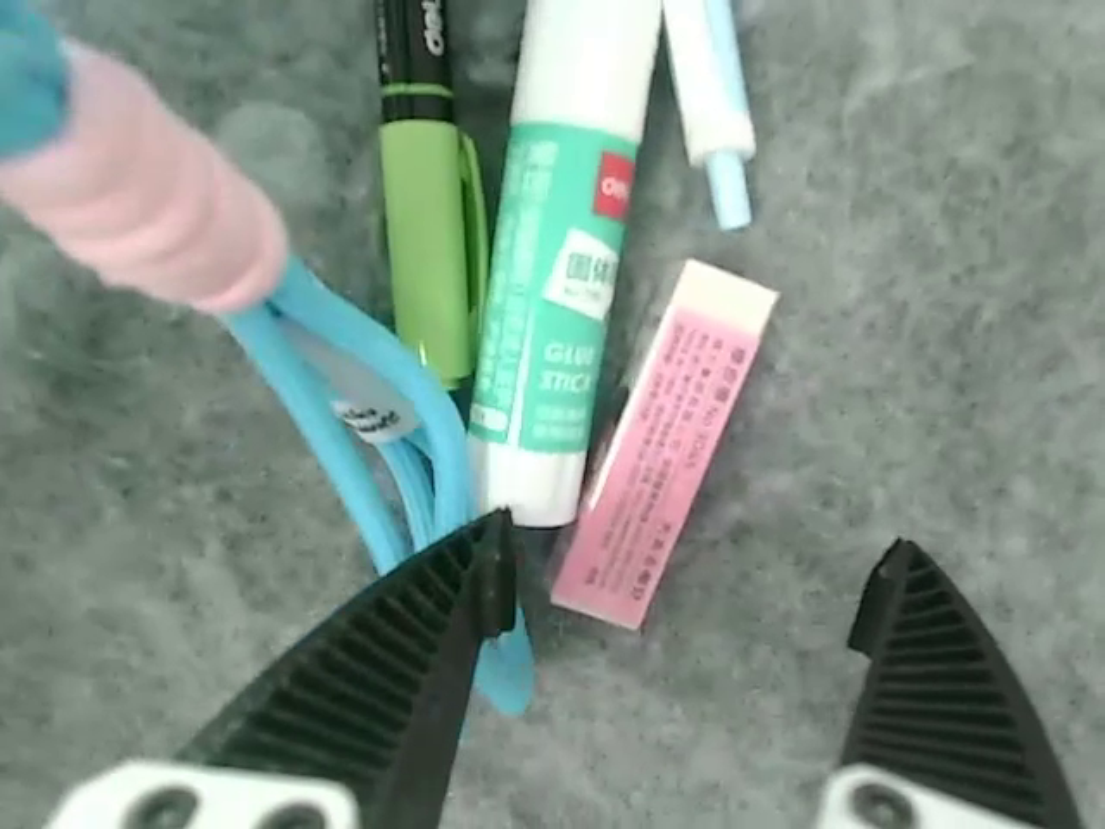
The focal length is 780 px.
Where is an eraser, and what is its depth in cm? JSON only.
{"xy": [665, 441], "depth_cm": 13.2}
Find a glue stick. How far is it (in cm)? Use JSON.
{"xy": [561, 259], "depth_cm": 12.1}
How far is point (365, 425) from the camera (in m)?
0.13
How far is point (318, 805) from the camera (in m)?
0.07
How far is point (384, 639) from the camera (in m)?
0.10
